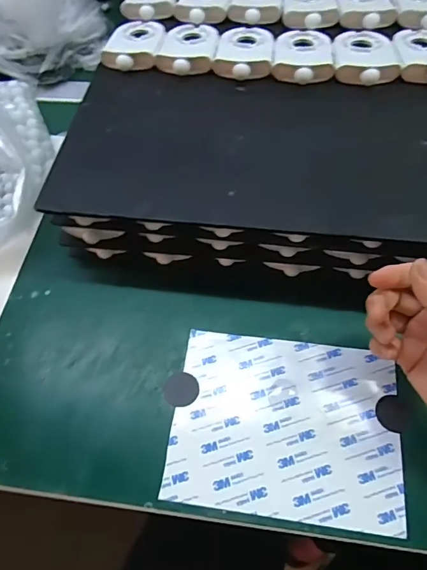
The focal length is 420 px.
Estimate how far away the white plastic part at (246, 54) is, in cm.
42.4
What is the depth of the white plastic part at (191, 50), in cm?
43.5
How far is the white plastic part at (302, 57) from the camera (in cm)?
41.6
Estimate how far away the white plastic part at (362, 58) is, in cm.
41.2
